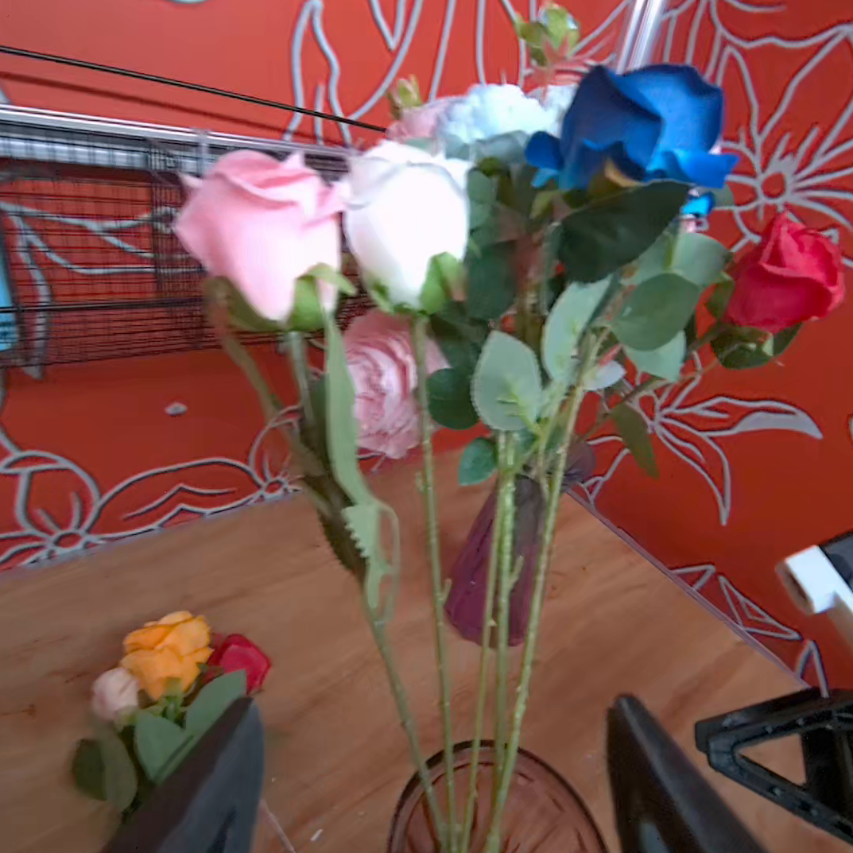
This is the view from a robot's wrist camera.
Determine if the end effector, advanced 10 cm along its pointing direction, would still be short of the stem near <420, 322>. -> yes
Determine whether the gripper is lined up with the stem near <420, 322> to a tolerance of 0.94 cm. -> no
